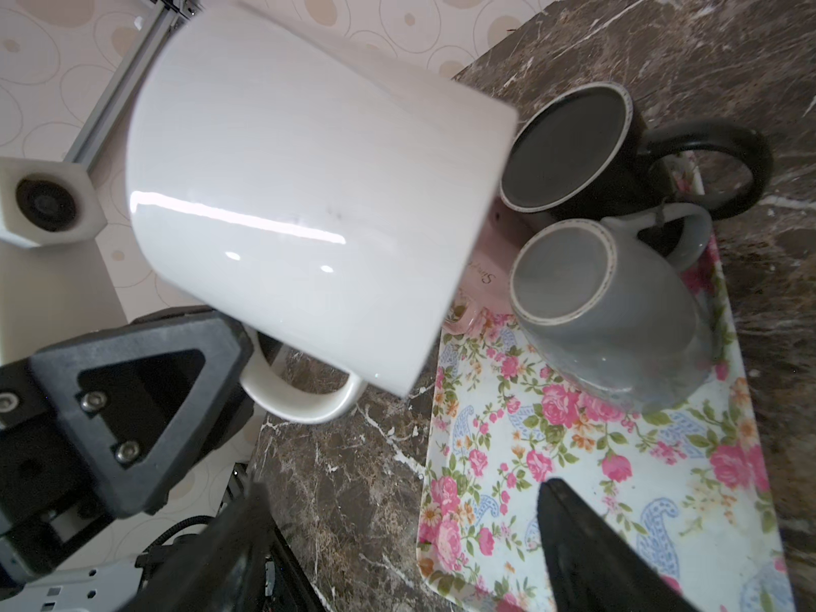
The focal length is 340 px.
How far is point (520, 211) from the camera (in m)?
0.201
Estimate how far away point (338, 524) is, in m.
0.388
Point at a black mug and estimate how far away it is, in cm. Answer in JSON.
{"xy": [585, 169], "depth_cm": 17.9}
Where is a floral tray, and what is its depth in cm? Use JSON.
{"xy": [667, 470], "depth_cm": 18.5}
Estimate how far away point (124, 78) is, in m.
0.589
